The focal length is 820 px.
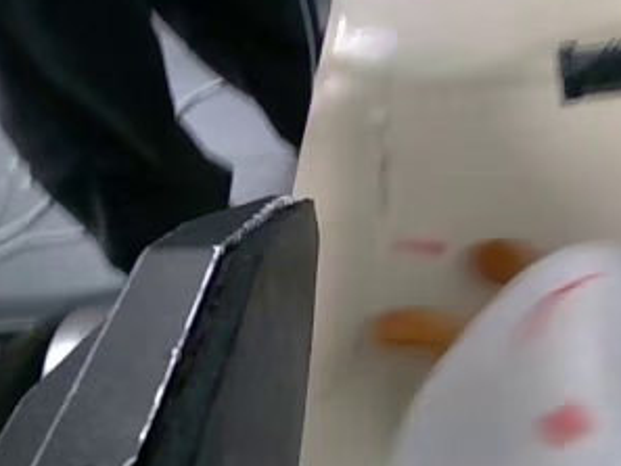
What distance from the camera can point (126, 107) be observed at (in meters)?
0.878

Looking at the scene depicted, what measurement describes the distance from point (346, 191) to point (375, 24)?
0.085 meters

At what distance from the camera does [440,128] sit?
0.284 meters

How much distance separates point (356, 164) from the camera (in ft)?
0.926

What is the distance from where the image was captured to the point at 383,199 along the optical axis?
0.271 metres

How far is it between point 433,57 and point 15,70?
24.66 inches

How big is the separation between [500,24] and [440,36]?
2.4cm

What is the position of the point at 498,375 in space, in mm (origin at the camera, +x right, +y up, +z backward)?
(46, -35, -202)

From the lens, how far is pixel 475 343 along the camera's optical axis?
0.694ft

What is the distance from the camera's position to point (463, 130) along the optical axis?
0.281 m

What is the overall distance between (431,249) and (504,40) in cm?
9.9

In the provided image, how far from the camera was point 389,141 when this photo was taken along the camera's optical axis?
286 mm

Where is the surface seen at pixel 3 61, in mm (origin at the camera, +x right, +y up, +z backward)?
(-292, 166, -824)

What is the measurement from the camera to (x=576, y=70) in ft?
0.639

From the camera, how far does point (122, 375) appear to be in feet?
0.210

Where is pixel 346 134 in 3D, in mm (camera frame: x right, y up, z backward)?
(13, 35, -292)
